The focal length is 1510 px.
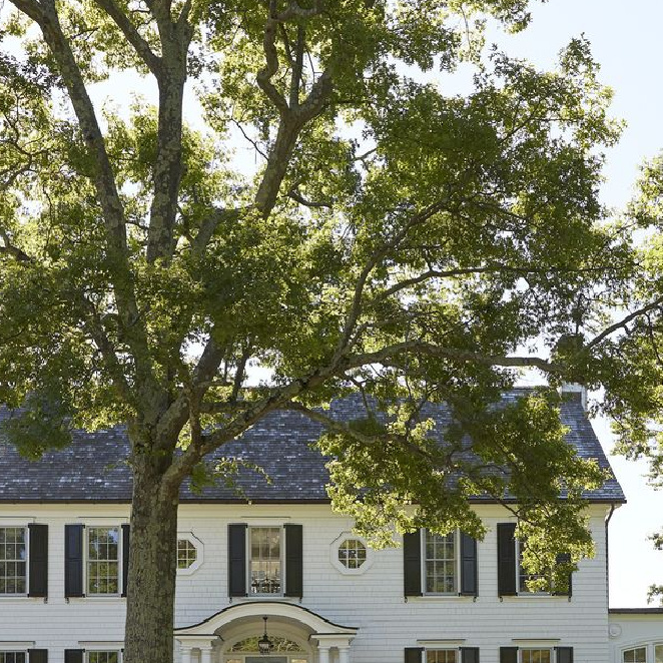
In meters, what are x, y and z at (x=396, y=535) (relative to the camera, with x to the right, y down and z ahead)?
(1.39, 4.40, 32.52)

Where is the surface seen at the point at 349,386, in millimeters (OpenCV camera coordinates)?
(264, 821, 22645)

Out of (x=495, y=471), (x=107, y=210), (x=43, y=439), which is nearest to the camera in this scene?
(x=43, y=439)

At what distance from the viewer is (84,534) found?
108 feet

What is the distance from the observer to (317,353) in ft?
57.8

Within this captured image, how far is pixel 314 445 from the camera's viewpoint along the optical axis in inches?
914

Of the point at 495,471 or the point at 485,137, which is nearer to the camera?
the point at 485,137

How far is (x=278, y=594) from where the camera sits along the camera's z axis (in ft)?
109

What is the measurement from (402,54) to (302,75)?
353 centimetres

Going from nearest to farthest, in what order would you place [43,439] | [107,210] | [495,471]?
1. [43,439]
2. [107,210]
3. [495,471]

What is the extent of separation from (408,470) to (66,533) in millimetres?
13829

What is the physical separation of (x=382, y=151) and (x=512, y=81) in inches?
77.8

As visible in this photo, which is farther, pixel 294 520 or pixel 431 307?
pixel 294 520

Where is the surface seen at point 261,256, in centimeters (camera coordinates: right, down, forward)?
(-76, -81, 1642)

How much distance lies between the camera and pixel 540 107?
17877 mm

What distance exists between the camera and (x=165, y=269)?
1661 centimetres

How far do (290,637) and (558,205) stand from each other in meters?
17.9

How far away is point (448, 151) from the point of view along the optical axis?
56.4 feet

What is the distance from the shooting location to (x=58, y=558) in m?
33.0

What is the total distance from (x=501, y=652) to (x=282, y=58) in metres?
16.7

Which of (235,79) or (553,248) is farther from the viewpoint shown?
(235,79)

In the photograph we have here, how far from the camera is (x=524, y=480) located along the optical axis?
2064 centimetres

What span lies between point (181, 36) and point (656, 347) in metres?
7.50
